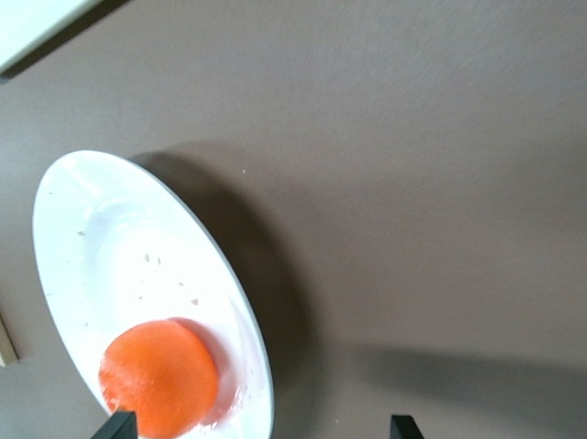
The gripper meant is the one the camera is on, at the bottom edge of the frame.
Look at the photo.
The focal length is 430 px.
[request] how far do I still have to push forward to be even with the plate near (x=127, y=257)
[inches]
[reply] 5.5
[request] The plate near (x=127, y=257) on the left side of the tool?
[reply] Yes.
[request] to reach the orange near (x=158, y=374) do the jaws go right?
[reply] No.
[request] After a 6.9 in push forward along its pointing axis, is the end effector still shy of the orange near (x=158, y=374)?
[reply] No.
